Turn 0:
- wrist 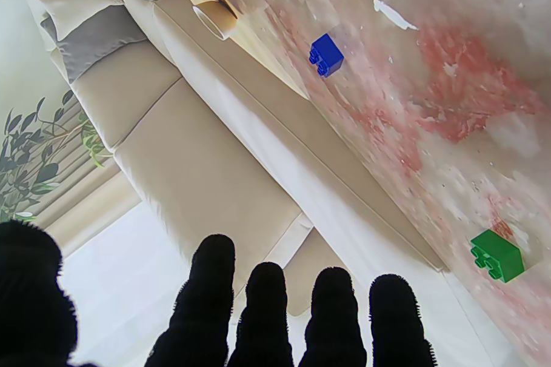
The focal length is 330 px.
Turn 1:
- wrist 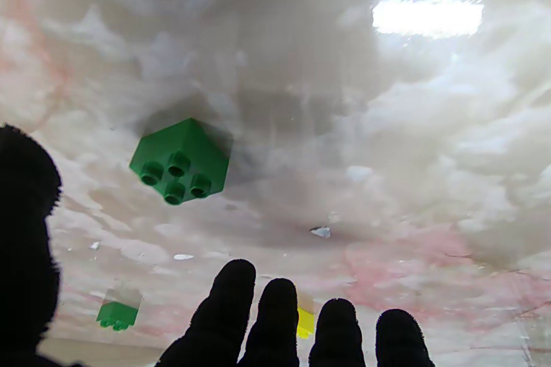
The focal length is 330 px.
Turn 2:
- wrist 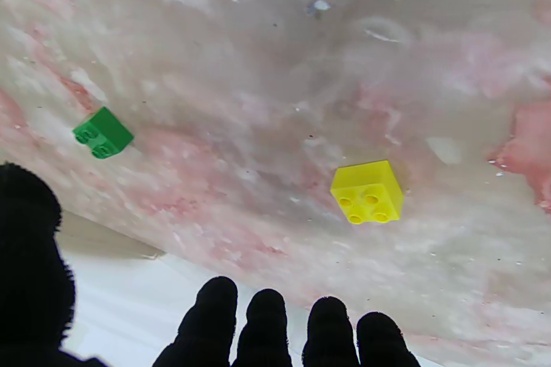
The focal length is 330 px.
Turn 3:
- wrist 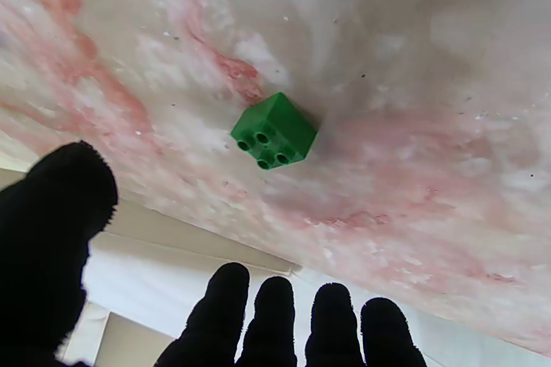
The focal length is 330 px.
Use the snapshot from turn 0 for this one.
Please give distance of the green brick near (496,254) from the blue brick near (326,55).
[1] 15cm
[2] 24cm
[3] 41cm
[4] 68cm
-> 2
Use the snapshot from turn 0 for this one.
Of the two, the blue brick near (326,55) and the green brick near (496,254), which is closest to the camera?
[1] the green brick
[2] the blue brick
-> 1
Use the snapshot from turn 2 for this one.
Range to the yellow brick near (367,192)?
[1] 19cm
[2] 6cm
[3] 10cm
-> 1
